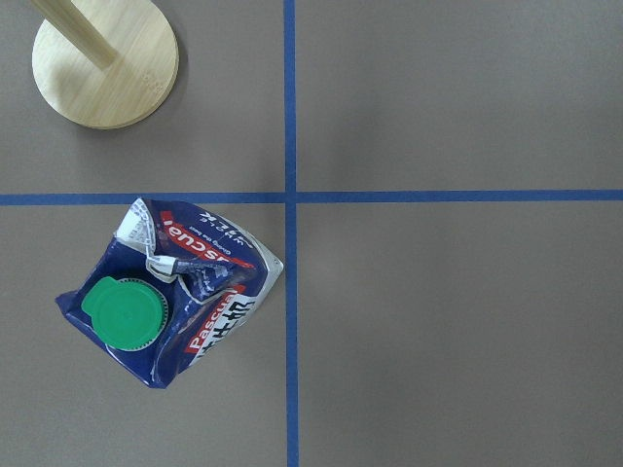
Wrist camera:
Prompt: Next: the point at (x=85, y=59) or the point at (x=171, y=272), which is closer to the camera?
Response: point at (x=171, y=272)

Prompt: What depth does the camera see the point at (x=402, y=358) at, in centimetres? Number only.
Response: 40.4

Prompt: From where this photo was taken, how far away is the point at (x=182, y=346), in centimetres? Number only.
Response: 24.3

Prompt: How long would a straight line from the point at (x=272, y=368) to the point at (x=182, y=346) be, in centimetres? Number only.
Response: 17.3

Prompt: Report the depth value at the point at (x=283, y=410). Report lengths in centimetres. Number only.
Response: 40.1

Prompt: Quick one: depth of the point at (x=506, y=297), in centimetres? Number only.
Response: 40.7

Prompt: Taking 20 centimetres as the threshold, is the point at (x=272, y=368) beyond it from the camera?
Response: yep

